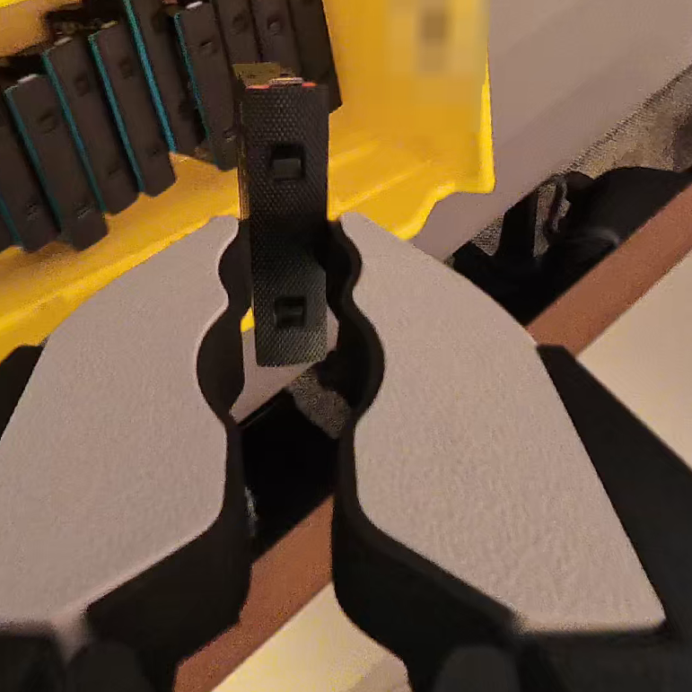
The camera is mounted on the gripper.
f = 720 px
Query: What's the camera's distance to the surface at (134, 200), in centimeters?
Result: 23.7
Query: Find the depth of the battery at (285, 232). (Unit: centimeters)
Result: 13.3
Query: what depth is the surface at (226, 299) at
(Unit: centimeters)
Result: 10.4
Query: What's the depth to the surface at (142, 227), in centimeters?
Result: 24.1
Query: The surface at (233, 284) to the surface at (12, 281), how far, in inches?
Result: 5.9
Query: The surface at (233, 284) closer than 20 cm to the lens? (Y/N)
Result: Y
